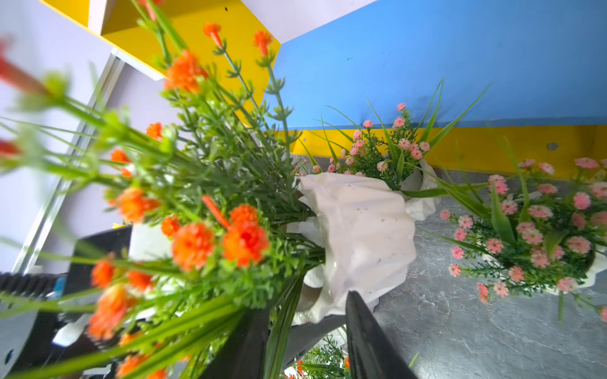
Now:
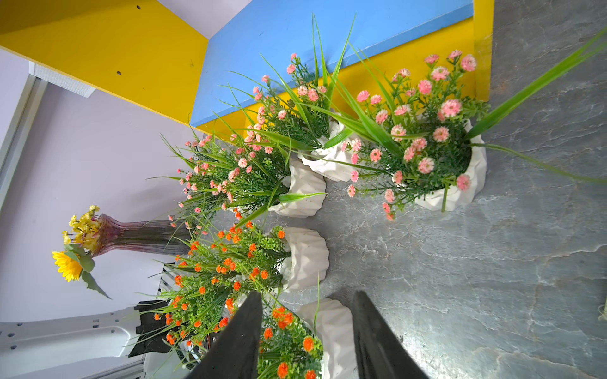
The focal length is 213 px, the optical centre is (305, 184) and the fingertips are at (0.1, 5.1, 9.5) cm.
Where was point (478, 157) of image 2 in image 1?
[603, 265]
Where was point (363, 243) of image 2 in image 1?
[421, 292]
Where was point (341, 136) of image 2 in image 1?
[431, 193]
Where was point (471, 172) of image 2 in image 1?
[590, 276]
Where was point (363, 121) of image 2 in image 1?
[494, 214]
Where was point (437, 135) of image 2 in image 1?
[572, 244]
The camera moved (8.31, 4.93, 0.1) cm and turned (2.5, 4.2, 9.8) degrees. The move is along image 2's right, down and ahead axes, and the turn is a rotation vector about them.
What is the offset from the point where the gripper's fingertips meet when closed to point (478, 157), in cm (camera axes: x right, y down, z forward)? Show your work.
In image 1: (603, 265)
Lens distortion: small
Corrected for the turn = (603, 265) rotated by (-2.5, -4.2, -9.8) degrees = (573, 221)
Parallax in x = 573 - 478 = 95 px
Pixels from centre = 573 - 305 = 268 px
Depth = (focal length * move right - pixels from centre * move ahead) / parallax = (213 * 8.31 - 268 * 0.1) / 95 = (1770.03 - 26.8) / 95 = 1743.23 / 95 = 18.3 cm
Right of the camera: about 14.9 cm
Down from the camera: about -2.1 cm
Offset = (right, down, depth) - fingertips = (14.9, -2.1, 18.3) - (0.1, 5.1, 9.5) = (14.8, -7.2, 8.8) cm
Would the fingertips close on that exact spot? no
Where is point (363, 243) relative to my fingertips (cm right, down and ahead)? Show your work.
In image 1: (421, 292)
Lens distortion: small
Corrected for the turn = (421, 292) rotated by (-2.5, -4.2, -9.8) degrees = (421, 280)
Parallax in x = 421 - 363 = 58 px
Pixels from centre = 421 - 305 = 116 px
Depth = (focal length * move right - pixels from centre * move ahead) / parallax = (213 * 8.31 - 116 * 0.1) / 58 = (1770.03 - 11.6) / 58 = 1758.43 / 58 = 30.3 cm
Right of the camera: about 8.4 cm
Down from the camera: about 7.9 cm
Offset = (right, down, depth) - fingertips = (8.4, 7.9, 30.3) - (0.1, 5.1, 9.5) = (8.3, 2.8, 20.8) cm
Would the fingertips close on that exact spot? no
